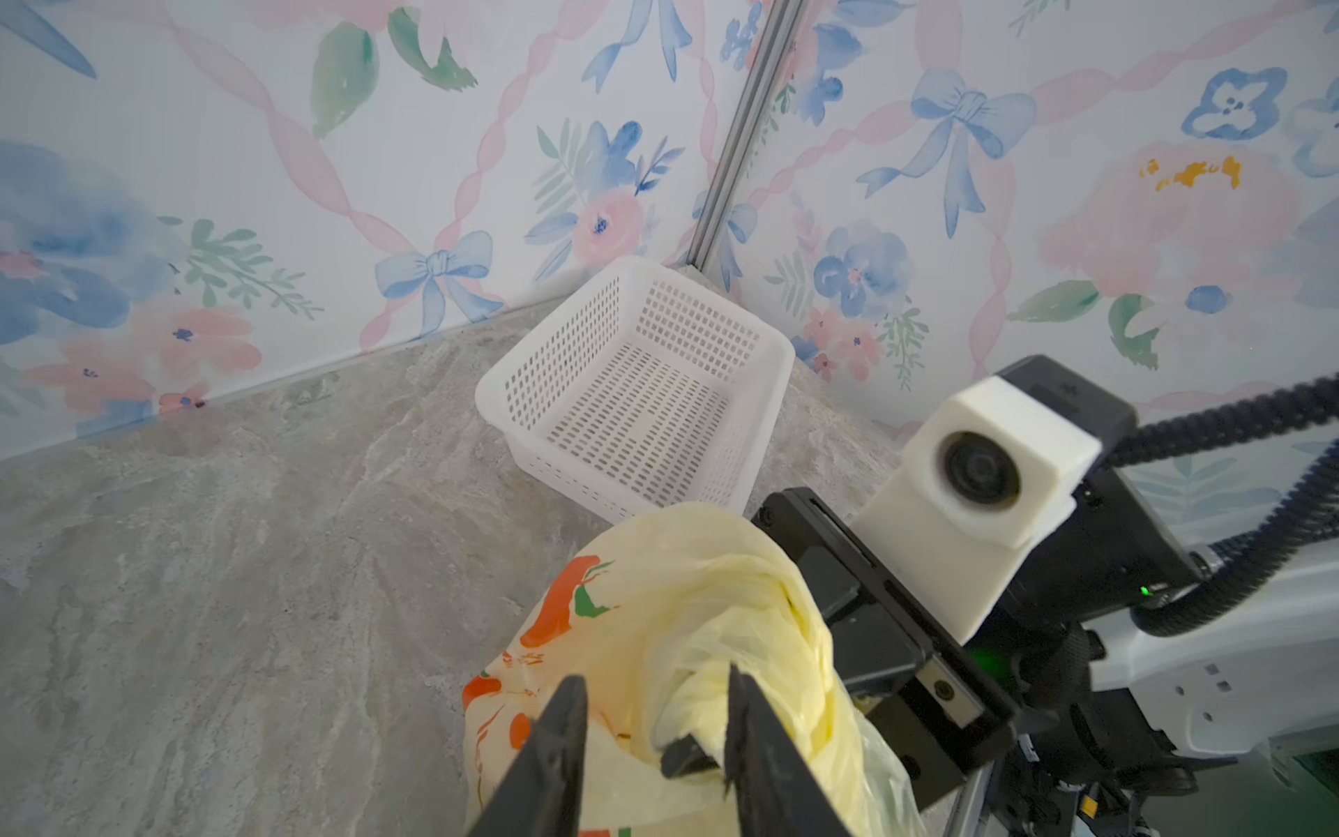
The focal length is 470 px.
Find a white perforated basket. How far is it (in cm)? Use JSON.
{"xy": [630, 399], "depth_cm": 60.7}
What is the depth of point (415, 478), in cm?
46.5
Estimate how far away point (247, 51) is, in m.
0.346
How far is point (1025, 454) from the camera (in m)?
0.112
